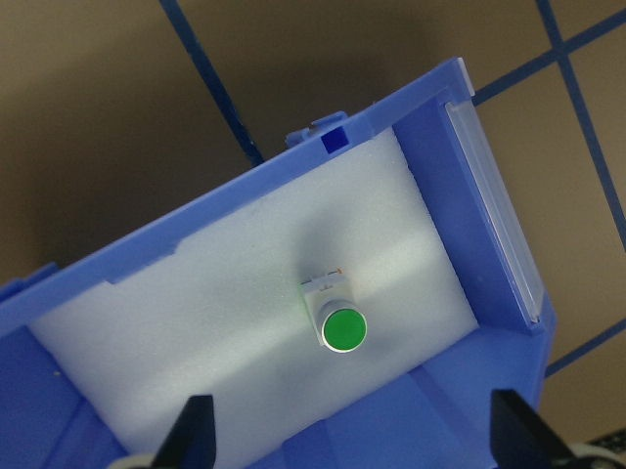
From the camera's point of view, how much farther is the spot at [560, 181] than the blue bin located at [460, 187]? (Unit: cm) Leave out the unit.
7.8
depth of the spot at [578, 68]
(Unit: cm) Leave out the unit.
34.8
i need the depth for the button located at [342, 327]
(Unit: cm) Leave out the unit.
30.3
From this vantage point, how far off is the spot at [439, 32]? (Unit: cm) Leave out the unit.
32.7
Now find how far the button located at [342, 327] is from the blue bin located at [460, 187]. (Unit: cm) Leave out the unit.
11.9
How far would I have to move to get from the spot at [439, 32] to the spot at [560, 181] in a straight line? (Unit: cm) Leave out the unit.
15.3
